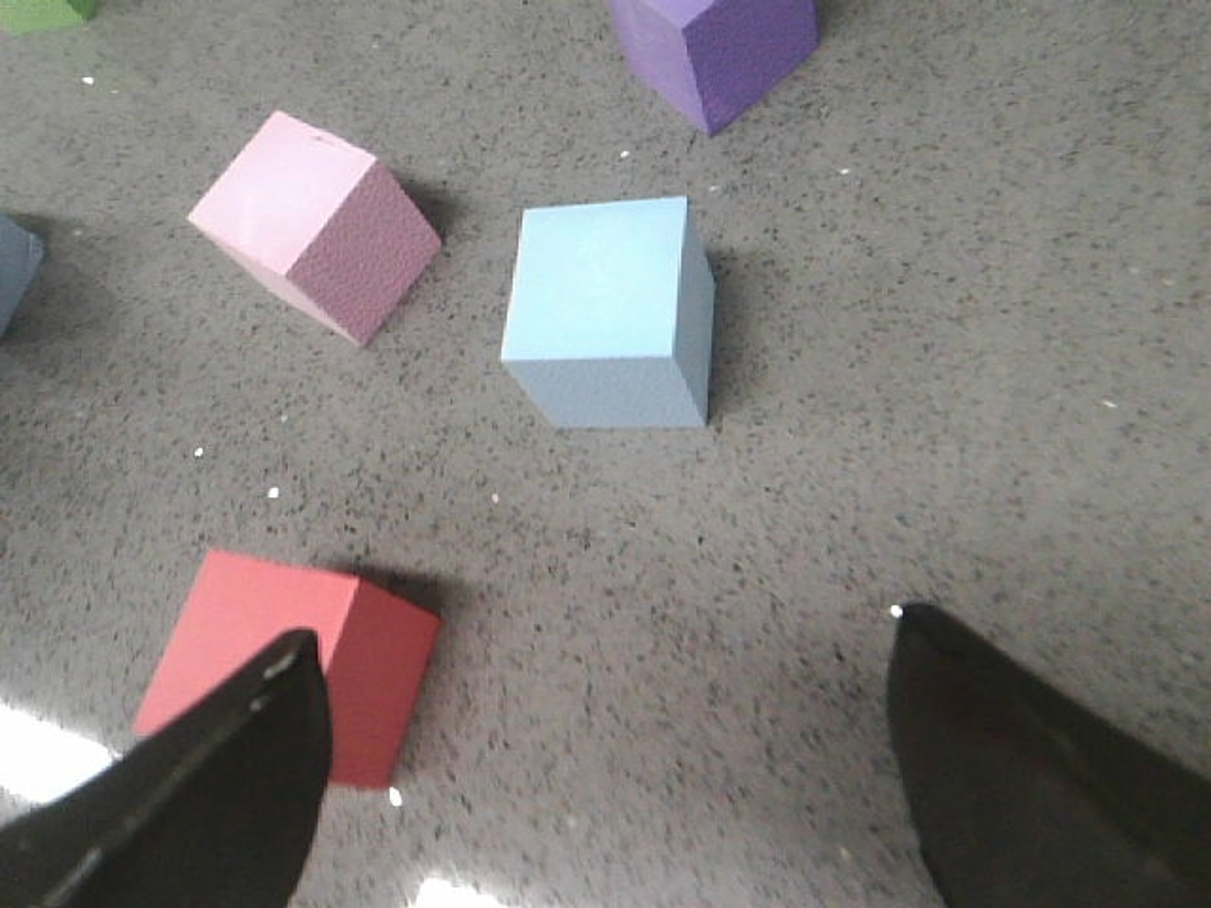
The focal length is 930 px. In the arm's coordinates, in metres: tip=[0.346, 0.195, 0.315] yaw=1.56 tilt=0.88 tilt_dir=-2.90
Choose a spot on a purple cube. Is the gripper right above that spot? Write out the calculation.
Purple cube: pixel (712, 55)
Spot straight below the gripper: (816, 826)
Gap right in the image: about 0.000 m
Gap up in the image: about 0.270 m
Image right, in the arm's axes = (cos(yaw), sin(yaw)) = (cos(1.56), sin(1.56)) = (0.011, 1.000)
Image up, in the arm's axes = (-sin(yaw), cos(yaw)) = (-1.000, 0.011)
Move = gap right * image right + gap up * image up = 0.000 * (0.011, 1.000) + 0.270 * (-1.000, 0.011) = (-0.270, 0.003) m
New position = tip + move = (0.346, 0.195) + (-0.270, 0.003) = (0.076, 0.198) m
Length of the move = sqrt((-0.270)^2 + 0.003^2) = 0.270 m
Lined up (within 0.02 m)? 0.270 >= 0.02, so no
